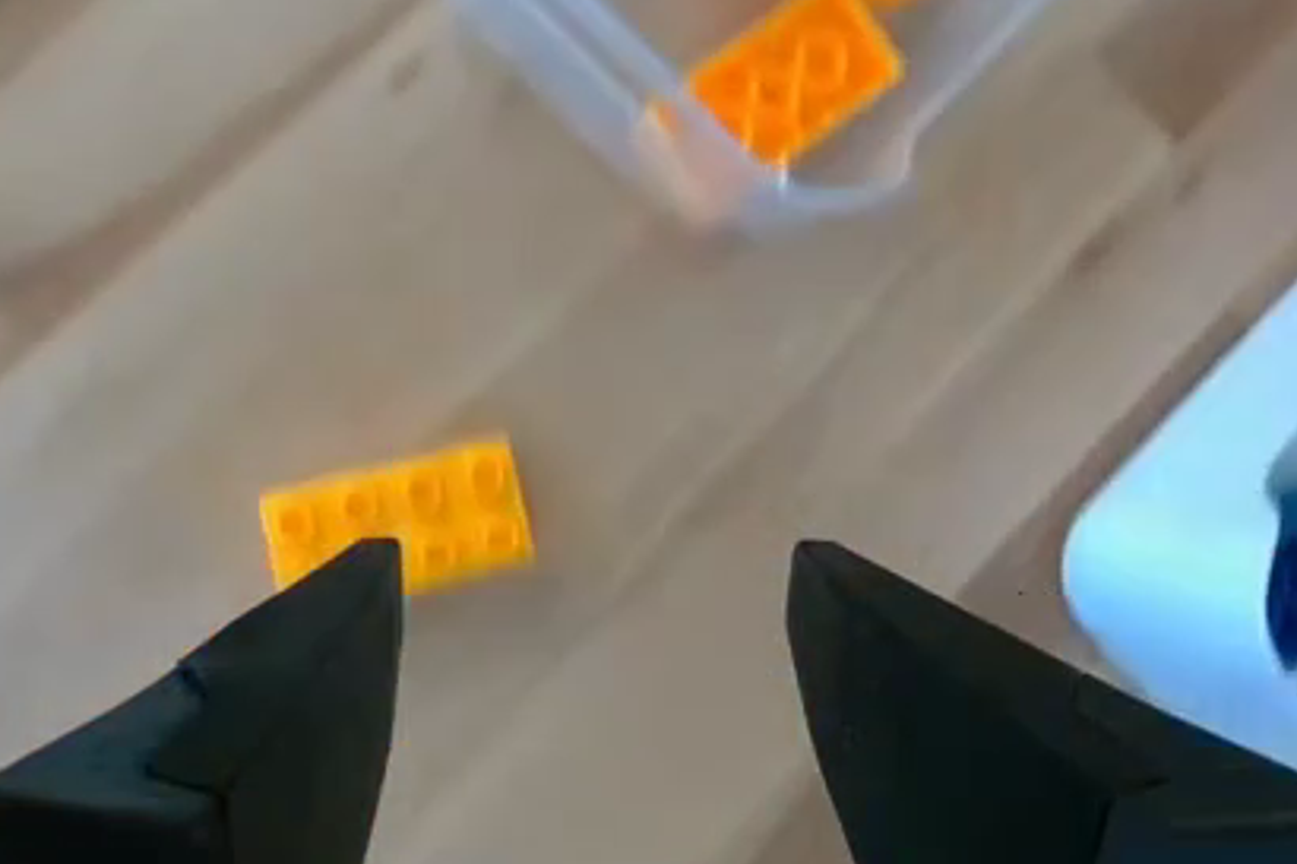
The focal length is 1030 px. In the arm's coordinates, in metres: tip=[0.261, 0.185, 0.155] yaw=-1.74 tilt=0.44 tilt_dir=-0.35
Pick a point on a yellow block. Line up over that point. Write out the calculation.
Yellow block: pixel (438, 501)
Going straight down, the gripper lands at: (513, 542)
Offset right in the image ≈ -0.019 m
Offset up in the image ≈ 0.010 m
Image right, in the arm's axes = (cos(yaw), sin(yaw)) = (cos(-1.74), sin(-1.74)) = (-0.168, -0.986)
Image up, in the arm's axes = (-sin(yaw), cos(yaw)) = (0.986, -0.168)
Move = offset right × image right + offset up × image up = -0.019 × (-0.168, -0.986) + 0.010 × (0.986, -0.168) = (0.013, 0.017) m
Target = tip + move = (0.261, 0.185) + (0.013, 0.017) = (0.274, 0.202) m
Length of the move = √(0.013² + 0.017²) = 0.021 m
Lined up already (within 0.02 m)? 0.021 ≥ 0.02, so no
